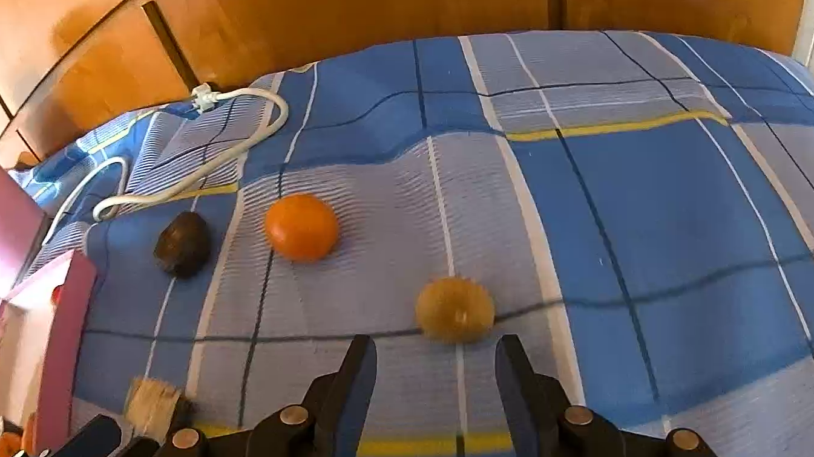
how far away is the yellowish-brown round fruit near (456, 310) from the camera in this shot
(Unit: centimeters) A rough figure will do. around 13 centimeters
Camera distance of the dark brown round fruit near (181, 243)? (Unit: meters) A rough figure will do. around 0.18 meters
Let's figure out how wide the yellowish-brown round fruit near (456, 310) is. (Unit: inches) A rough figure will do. around 1 inch
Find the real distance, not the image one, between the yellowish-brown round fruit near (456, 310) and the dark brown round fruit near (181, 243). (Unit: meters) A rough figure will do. around 0.16 meters
